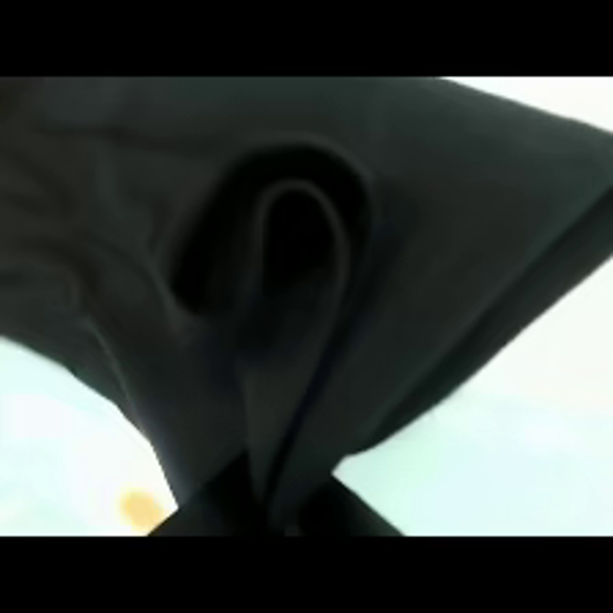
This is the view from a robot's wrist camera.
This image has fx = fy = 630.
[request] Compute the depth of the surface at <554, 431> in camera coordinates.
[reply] About 287 mm from the camera.
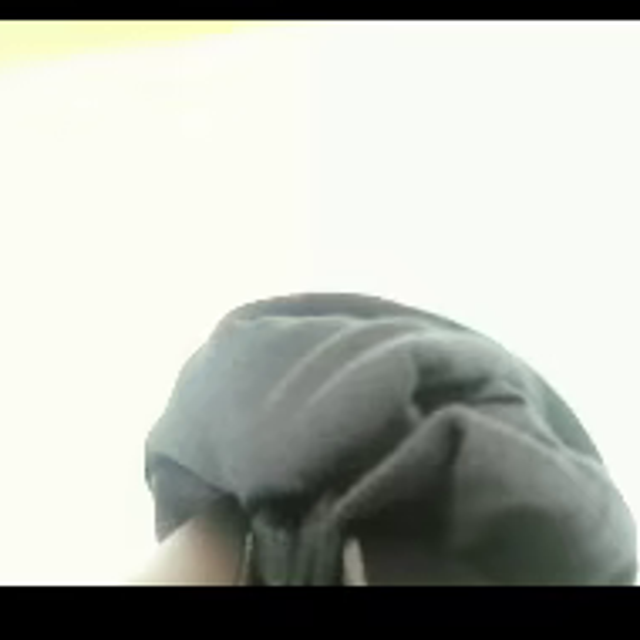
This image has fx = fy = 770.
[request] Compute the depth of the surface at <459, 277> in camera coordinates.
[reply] About 475 mm from the camera.
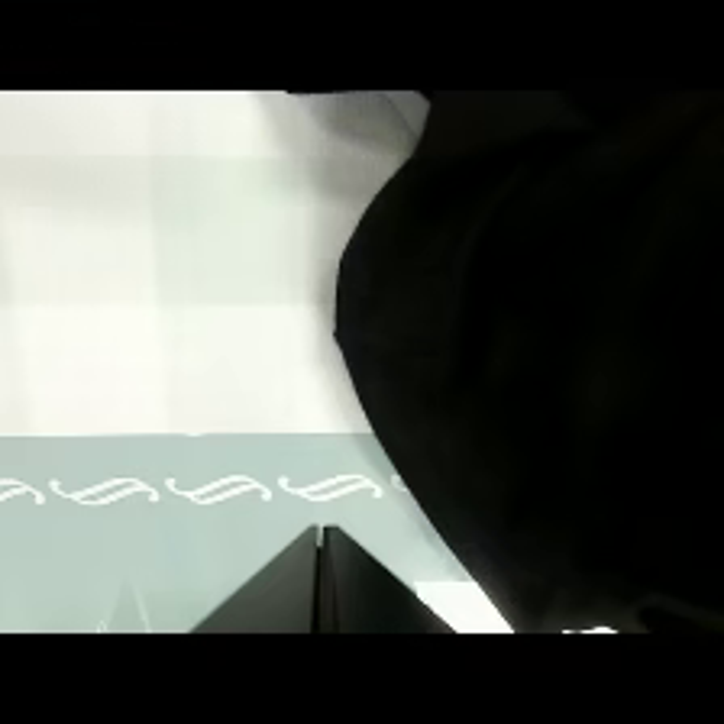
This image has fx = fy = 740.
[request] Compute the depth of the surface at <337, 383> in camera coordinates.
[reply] About 237 mm from the camera.
